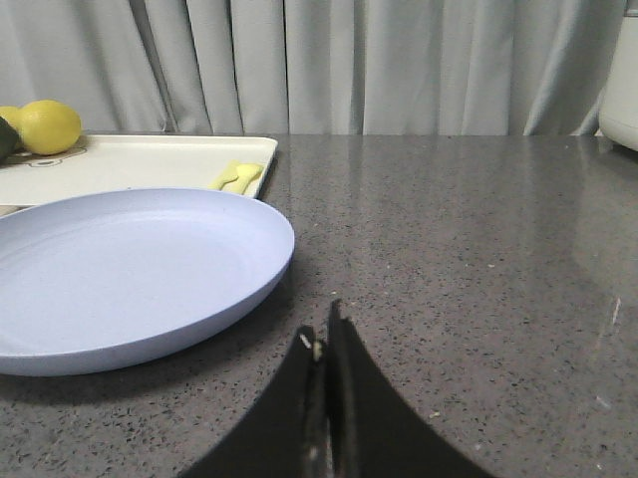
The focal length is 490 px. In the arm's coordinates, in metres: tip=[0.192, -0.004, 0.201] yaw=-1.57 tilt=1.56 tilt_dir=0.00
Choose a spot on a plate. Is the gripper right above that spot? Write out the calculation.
Plate: pixel (121, 274)
Going straight down, the gripper lands: below the picture
Error right in the picture ~ -0.144 m
Error up in the picture ~ 0.211 m
Picture right, in the arm's axes = (cos(yaw), sin(yaw)) = (cos(-1.57), sin(-1.57)) = (0.001, -1.000)
Picture up, in the arm's axes = (-sin(yaw), cos(yaw)) = (1.000, 0.001)
Move = error right * picture right + error up * picture up = -0.144 * (0.001, -1.000) + 0.211 * (1.000, 0.001) = (0.211, 0.144) m
Goal = tip + move = (0.192, -0.004) + (0.211, 0.144) = (0.403, 0.140) m
Distance to move = sqrt(0.211**2 + 0.144**2) = 0.255 m
Lined up (within 0.02 m)? 0.255 >= 0.02, so no
